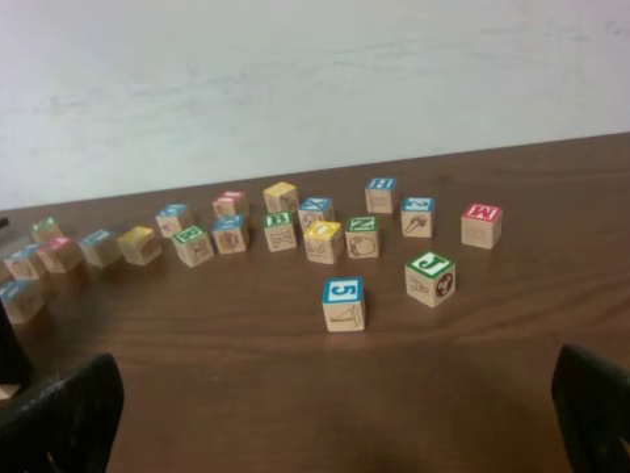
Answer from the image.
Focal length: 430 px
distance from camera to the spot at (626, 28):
50 centimeters
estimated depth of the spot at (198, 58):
55 centimeters
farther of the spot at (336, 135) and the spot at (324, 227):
The spot at (336, 135)
